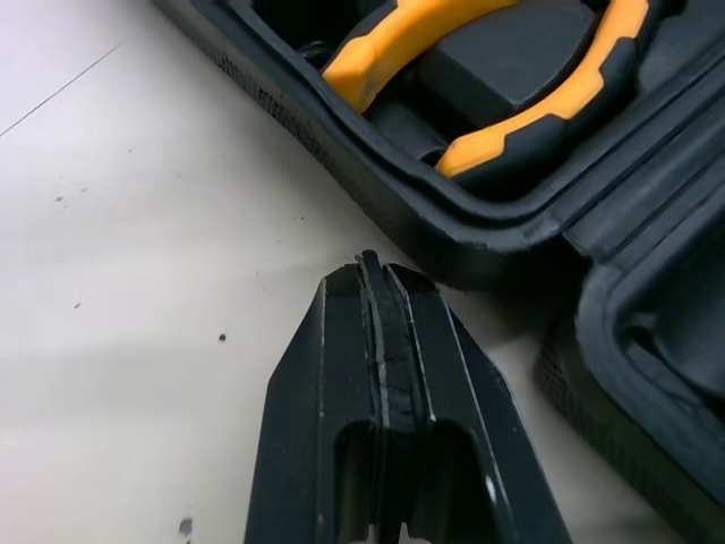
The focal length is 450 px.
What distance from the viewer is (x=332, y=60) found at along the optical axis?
0.10m

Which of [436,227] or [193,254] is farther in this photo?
[193,254]

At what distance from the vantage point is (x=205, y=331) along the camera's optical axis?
11.0 cm

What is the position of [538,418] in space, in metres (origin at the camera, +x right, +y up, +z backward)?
(0.035, -0.029, -0.088)

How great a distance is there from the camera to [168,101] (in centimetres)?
14.4

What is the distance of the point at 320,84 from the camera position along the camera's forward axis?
0.319 feet

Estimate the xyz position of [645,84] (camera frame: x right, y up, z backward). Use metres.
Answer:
(0.057, 0.038, -0.089)

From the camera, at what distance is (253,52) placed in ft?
0.35

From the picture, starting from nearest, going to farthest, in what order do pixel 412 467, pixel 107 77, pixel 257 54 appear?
pixel 412 467
pixel 257 54
pixel 107 77

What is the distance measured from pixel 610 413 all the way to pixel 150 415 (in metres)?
0.10

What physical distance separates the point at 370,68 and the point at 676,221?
6.9cm

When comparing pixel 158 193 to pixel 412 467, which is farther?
pixel 158 193

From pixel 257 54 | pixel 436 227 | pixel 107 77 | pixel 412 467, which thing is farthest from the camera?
pixel 107 77

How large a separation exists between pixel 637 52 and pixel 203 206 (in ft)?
0.36

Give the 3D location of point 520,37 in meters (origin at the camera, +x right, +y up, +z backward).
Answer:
(0.036, 0.052, -0.099)

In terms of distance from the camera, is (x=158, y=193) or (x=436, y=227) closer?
(x=436, y=227)

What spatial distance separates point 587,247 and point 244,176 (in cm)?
9.1

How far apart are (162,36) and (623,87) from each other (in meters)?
0.15

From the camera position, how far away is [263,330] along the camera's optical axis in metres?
0.11

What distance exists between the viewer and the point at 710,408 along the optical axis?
0.07 m

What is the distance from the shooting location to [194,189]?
127 millimetres

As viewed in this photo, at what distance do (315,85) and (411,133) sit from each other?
0.03m

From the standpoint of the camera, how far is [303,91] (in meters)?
0.10
